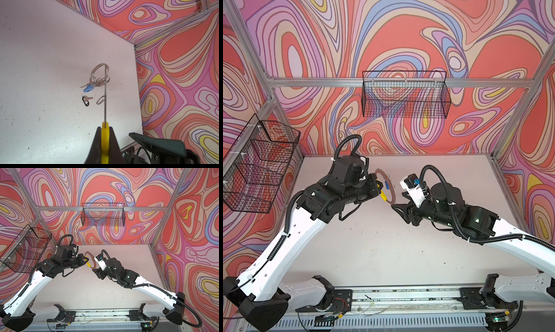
- So how far away from us is the black-tagged key at 85,100 in this picture, in metres? Digits only.
= 0.437
- Which object lies further away from the lens, the spot at 178,16 or the spot at 57,10?
= spot at 178,16
- Is it the case that the spot at 174,59 lies farther from the camera than the spot at 7,66?
= yes
- Compute the depth of the spot at 3,73 in camera coordinates. (in metres) Digits only.
= 0.265
- Could you work out the distance between the black-tagged key at 85,100 and the spot at 152,129, in metres? Digits only.
= 0.602
- Is the spot at 145,11 out past 0.8 m from the camera?
= no
- Find the distance between the spot at 152,129 and the camera. (in metres) Digits only.
= 0.744
